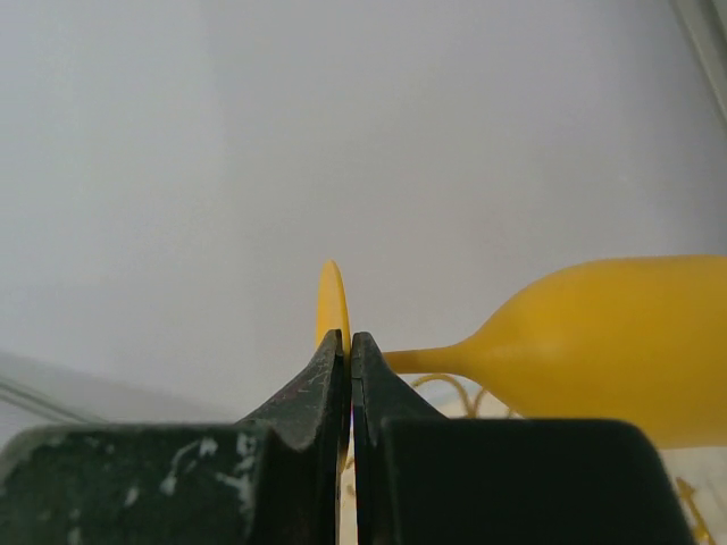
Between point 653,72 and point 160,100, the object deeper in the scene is point 160,100.
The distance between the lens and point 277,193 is 53.8 centimeters.
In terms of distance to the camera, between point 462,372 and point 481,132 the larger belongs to point 481,132.
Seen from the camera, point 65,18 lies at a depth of 41.4 centimeters.
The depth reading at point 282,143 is 48.9 centimeters.
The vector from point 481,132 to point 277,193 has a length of 24.4 centimeters.
